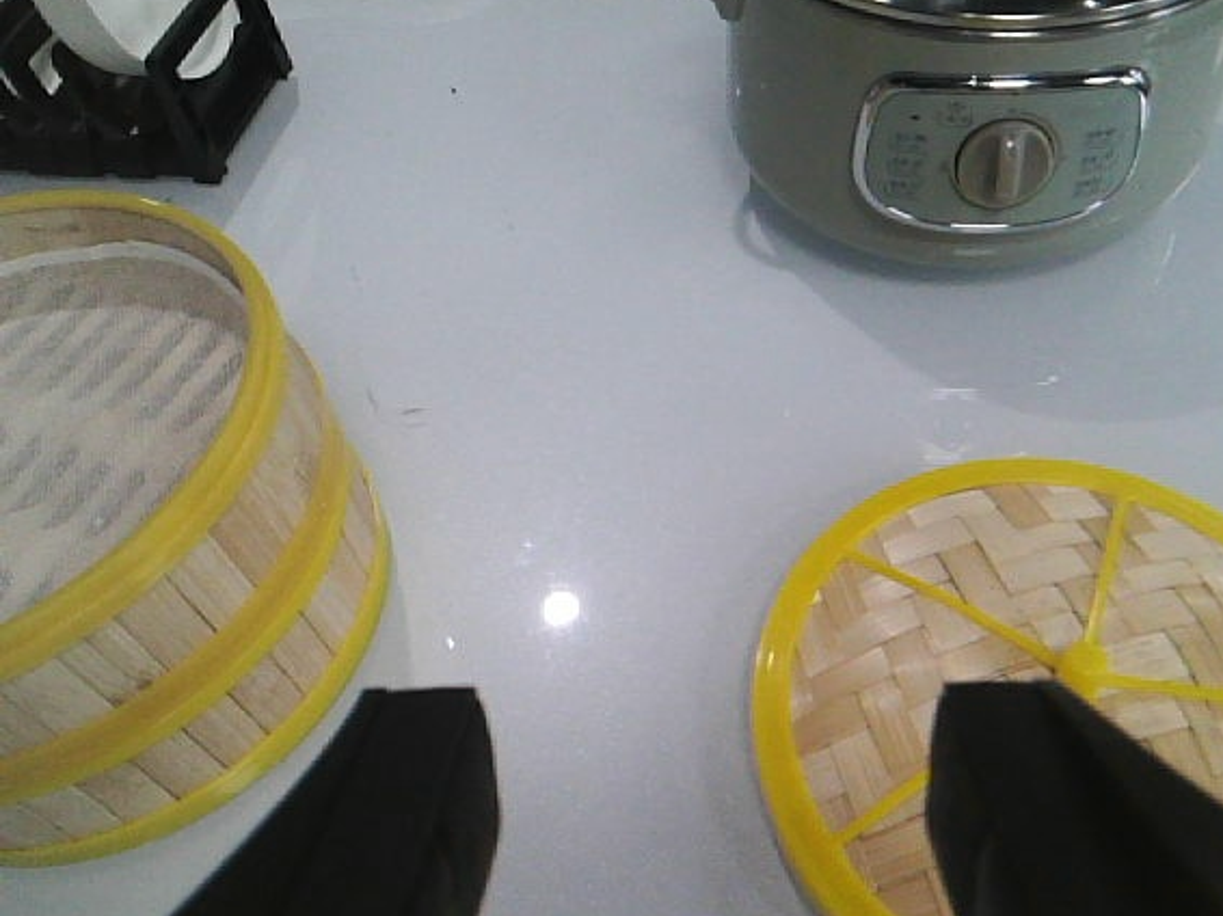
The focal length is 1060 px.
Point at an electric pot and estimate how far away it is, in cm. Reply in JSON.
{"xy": [934, 124], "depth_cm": 44.4}
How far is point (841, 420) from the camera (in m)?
0.484
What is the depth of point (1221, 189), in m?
0.562
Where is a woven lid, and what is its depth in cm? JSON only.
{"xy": [1087, 577], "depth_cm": 39.2}
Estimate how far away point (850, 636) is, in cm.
39.0
